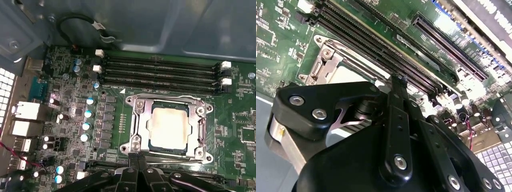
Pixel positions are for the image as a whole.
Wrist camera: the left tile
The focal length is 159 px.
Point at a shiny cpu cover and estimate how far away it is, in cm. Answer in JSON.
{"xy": [170, 99], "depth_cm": 18.7}
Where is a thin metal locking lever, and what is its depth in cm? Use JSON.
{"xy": [175, 162], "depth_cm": 17.1}
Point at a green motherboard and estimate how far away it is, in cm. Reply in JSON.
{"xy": [236, 120], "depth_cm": 18.2}
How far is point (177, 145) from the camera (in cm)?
16.9
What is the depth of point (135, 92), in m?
0.19
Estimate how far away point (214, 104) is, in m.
0.19
